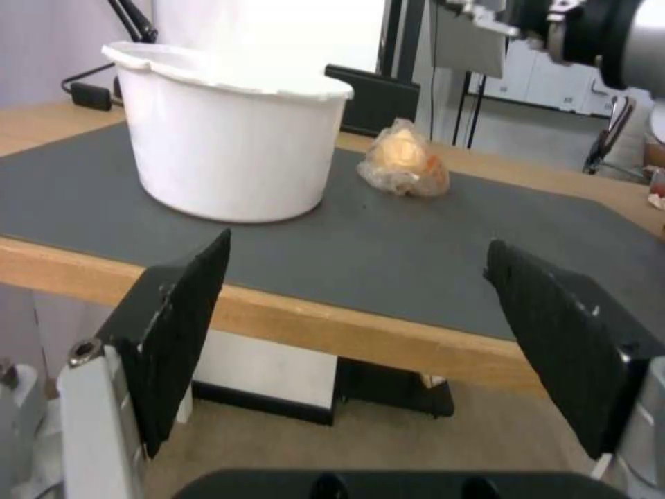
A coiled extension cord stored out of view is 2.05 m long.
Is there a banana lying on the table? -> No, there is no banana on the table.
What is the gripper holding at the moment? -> The gripper is not holding anything.
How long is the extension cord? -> The extension cord is 2.05 m long.
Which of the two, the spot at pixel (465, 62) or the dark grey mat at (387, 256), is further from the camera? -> the spot at pixel (465, 62)
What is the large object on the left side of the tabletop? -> It is a white plastic tub.
